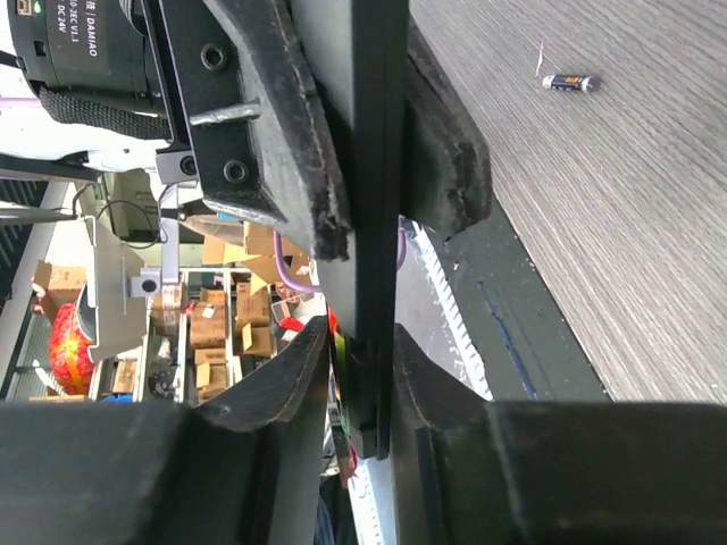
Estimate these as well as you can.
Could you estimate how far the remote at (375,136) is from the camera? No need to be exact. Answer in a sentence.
Along the camera's viewing axis, the remote at (375,136) is 7 cm out.
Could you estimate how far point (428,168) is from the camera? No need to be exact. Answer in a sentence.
Along the camera's viewing axis, point (428,168) is 7 cm out.
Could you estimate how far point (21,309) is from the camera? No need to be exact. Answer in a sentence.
Along the camera's viewing axis, point (21,309) is 348 cm out.
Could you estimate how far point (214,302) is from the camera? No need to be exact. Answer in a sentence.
Along the camera's viewing axis, point (214,302) is 379 cm out.
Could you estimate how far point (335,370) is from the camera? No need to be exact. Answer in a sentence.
Along the camera's viewing axis, point (335,370) is 12 cm out.
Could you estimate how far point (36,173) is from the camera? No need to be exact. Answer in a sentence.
Along the camera's viewing axis, point (36,173) is 37 cm out.
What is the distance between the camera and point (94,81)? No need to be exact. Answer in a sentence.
Point (94,81) appears at a camera distance of 18 cm.
